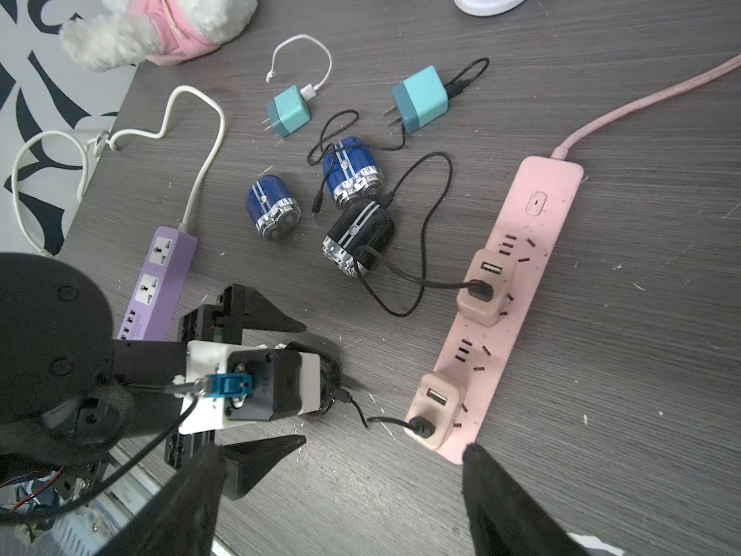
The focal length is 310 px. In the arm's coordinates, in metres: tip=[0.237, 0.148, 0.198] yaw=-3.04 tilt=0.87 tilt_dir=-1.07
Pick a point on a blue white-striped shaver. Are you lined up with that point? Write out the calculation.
Blue white-striped shaver: at (273, 207)
Where the gripper would land if it went straight down: (426, 426)
Gap right in the image: about -0.169 m
Gap up in the image: about 0.200 m
Image right, in the arm's axes = (cos(yaw), sin(yaw)) = (cos(-3.04), sin(-3.04)) = (-0.995, -0.101)
Image up, in the arm's axes = (-sin(yaw), cos(yaw)) = (0.101, -0.995)
Move = gap right * image right + gap up * image up = -0.169 * (-0.995, -0.101) + 0.200 * (0.101, -0.995) = (0.188, -0.182) m
Goal = tip + move = (0.237, 0.148) + (0.188, -0.182) = (0.425, -0.034) m
Distance to move = sqrt(0.188^2 + (-0.182)^2) = 0.262 m
Lined up (within 0.02 m)? 0.262 >= 0.02, so no
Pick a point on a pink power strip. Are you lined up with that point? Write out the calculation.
Pink power strip: at (535, 209)
Where the gripper would land if it went straight down: (426, 426)
Gap right in the image: about 0.082 m
Gap up in the image: about 0.143 m
Image right, in the arm's axes = (cos(yaw), sin(yaw)) = (cos(-3.04), sin(-3.04)) = (-0.995, -0.101)
Image up, in the arm's axes = (-sin(yaw), cos(yaw)) = (0.101, -0.995)
Move = gap right * image right + gap up * image up = 0.082 * (-0.995, -0.101) + 0.143 * (0.101, -0.995) = (-0.067, -0.151) m
Goal = tip + move = (0.237, 0.148) + (-0.067, -0.151) = (0.170, -0.003) m
Distance to move = sqrt((-0.067)^2 + (-0.151)^2) = 0.165 m
Lined up (within 0.02 m)? 0.165 >= 0.02, so no
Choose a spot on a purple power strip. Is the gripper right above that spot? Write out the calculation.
Purple power strip: at (146, 321)
Where the gripper would land if it went straight down: (426, 426)
Gap right in the image: about -0.352 m
Gap up in the image: about 0.092 m
Image right, in the arm's axes = (cos(yaw), sin(yaw)) = (cos(-3.04), sin(-3.04)) = (-0.995, -0.101)
Image up, in the arm's axes = (-sin(yaw), cos(yaw)) = (0.101, -0.995)
Move = gap right * image right + gap up * image up = -0.352 * (-0.995, -0.101) + 0.092 * (0.101, -0.995) = (0.360, -0.056) m
Goal = tip + move = (0.237, 0.148) + (0.360, -0.056) = (0.597, 0.092) m
Distance to move = sqrt(0.360^2 + (-0.056)^2) = 0.364 m
Lined up (within 0.02 m)? 0.364 >= 0.02, so no
